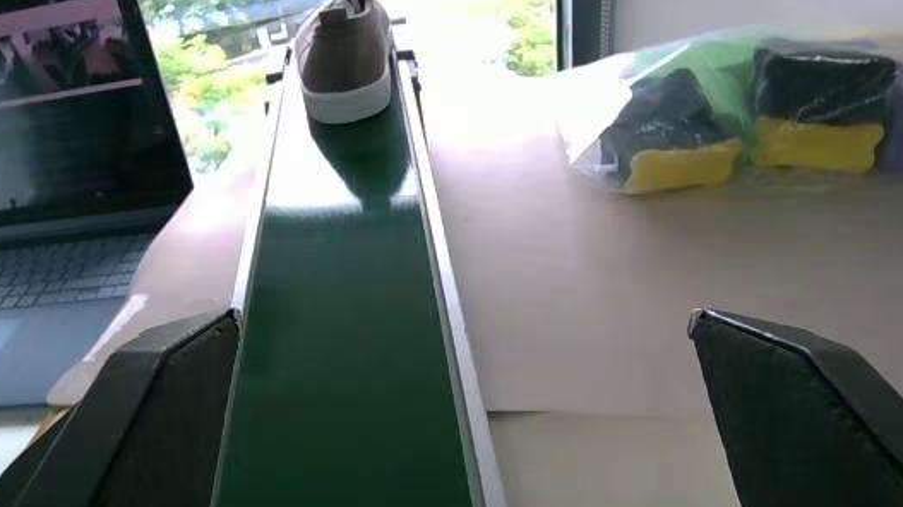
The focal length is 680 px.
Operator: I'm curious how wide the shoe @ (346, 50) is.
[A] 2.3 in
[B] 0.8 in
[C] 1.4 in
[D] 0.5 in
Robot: A
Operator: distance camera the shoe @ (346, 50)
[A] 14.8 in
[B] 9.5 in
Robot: A
